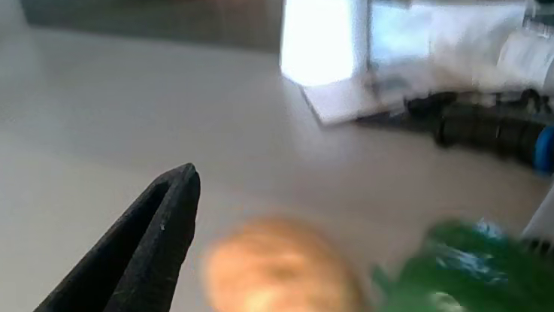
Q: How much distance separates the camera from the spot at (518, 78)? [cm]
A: 38.7 centimetres
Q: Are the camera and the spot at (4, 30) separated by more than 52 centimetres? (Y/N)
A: Y
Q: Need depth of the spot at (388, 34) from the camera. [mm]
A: 479 millimetres
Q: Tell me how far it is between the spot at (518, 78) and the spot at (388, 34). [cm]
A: 14.0 centimetres
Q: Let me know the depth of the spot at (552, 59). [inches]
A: 14.6 inches
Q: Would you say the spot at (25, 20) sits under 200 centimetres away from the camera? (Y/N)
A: Y
